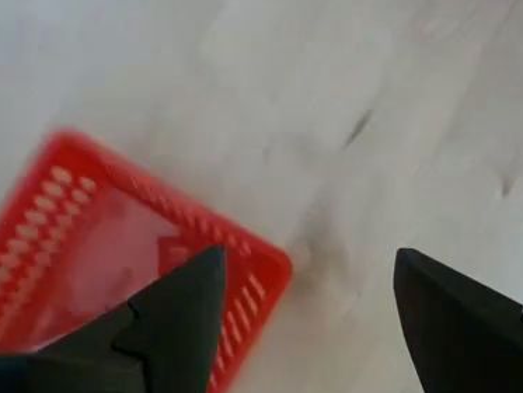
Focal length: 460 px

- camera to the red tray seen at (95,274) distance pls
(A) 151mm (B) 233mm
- B
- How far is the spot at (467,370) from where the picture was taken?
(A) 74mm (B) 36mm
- A
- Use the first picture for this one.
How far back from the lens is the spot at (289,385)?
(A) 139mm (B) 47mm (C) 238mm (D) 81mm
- C
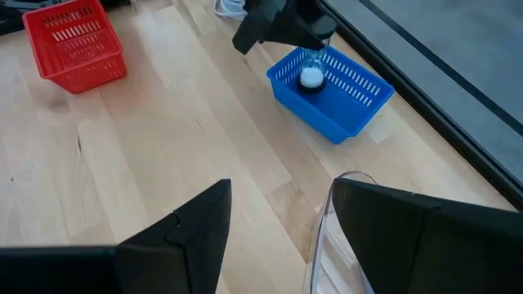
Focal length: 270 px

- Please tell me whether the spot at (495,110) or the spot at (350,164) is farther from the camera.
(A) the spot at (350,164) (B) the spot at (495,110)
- B
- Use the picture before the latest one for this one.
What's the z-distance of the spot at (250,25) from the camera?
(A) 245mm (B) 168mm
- A
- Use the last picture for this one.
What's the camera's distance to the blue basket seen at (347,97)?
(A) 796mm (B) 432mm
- B
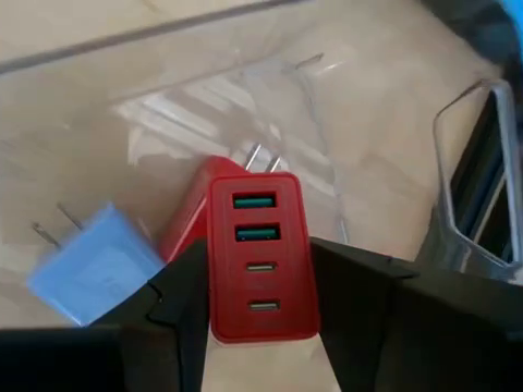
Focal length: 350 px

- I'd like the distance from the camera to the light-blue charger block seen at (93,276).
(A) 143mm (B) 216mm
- A
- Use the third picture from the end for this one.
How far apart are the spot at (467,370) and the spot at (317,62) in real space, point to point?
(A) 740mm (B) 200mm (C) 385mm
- B
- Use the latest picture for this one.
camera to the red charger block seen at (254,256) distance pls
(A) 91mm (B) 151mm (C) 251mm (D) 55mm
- A
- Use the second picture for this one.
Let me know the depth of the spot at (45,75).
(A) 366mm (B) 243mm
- A
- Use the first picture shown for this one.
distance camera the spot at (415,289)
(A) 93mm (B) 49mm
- A
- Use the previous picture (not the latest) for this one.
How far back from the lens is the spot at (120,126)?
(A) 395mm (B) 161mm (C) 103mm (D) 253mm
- A
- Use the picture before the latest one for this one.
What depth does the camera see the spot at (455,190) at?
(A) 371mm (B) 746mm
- A
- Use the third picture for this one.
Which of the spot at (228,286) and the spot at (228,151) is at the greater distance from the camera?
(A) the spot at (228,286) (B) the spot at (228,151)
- B
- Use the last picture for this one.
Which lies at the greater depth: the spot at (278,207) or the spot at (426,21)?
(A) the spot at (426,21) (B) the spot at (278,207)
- A
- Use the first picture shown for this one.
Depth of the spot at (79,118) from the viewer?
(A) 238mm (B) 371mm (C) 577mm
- A
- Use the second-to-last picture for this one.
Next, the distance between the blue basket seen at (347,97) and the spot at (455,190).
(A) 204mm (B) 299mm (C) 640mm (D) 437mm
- A
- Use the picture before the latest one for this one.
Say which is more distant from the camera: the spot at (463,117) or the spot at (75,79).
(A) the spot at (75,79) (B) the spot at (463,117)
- B
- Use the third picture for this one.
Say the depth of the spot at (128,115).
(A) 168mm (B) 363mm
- A
